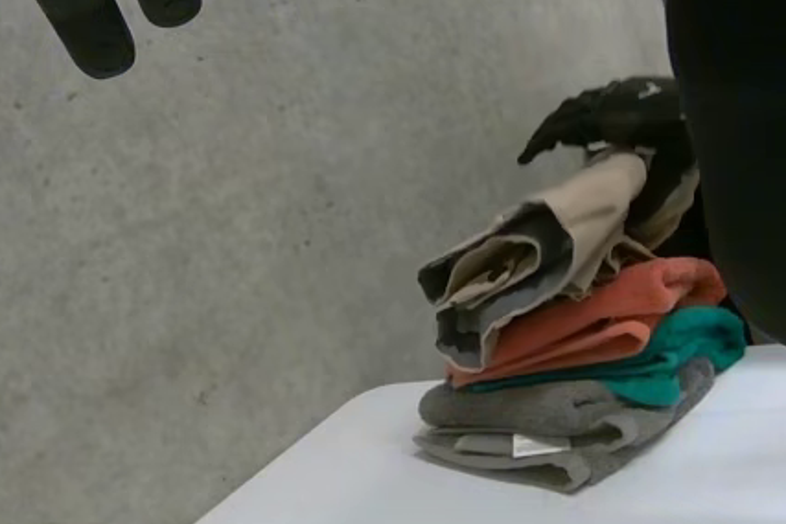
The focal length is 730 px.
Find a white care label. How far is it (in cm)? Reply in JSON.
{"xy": [525, 447], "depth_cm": 57.3}
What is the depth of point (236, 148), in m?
0.878
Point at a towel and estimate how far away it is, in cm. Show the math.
Position in the image: (602, 328)
Endpoints: (571, 299), (600, 361)
Size in the image = √((600 - 571)² + (361 - 299)²) = 68 px
Actual size ≈ 5.2 cm
Distance = focal length · actual size / size in the image = 730 · 5.2 / 68 = 55.8 cm
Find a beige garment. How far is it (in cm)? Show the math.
Position in the image: (562, 241)
Endpoints: (513, 212), (565, 293)
Size in the image = √((565 - 513)² + (293 - 212)²) = 96 px
Actual size ≈ 7.1 cm
Distance = focal length · actual size / size in the image = 730 · 7.1 / 96 = 54.0 cm
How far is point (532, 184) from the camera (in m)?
1.467
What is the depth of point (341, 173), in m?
1.018
